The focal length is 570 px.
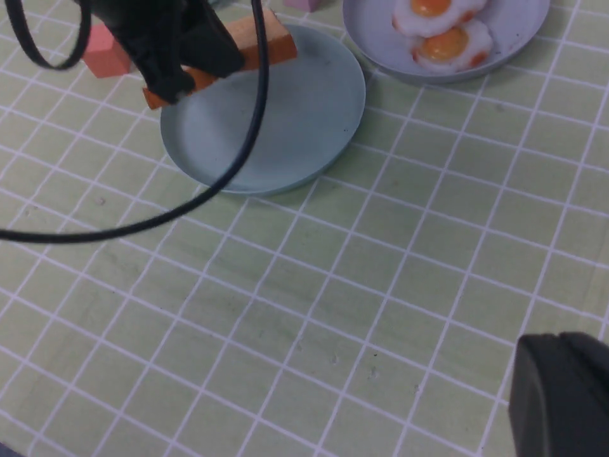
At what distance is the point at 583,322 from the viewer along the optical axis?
0.388 metres

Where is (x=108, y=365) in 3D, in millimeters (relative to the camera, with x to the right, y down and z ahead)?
(-149, 104, 443)

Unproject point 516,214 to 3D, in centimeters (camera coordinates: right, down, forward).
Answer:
(16.2, -1.0, 43.5)

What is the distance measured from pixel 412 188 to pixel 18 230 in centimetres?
34.7

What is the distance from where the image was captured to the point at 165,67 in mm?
360

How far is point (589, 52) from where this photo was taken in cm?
49.2

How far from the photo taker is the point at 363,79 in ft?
1.639

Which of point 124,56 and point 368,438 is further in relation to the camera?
point 124,56

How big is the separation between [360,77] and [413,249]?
0.167 m

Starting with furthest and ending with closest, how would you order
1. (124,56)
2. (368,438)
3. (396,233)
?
(124,56)
(396,233)
(368,438)

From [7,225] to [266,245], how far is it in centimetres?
24.3

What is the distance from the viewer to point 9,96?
0.607 m

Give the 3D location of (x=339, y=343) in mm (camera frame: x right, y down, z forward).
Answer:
(25, 83, 416)

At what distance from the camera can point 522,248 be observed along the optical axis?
0.422m

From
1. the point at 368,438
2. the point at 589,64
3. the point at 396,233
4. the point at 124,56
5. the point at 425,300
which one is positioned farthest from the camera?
the point at 124,56

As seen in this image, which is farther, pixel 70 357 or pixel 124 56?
pixel 124 56

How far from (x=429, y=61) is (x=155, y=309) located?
1.033 ft

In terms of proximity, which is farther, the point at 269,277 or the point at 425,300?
the point at 269,277

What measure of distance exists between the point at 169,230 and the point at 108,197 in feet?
0.239

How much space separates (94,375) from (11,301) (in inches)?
4.25

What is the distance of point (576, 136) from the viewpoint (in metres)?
0.456

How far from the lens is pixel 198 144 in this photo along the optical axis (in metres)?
0.526

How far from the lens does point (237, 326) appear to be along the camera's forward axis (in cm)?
43.8
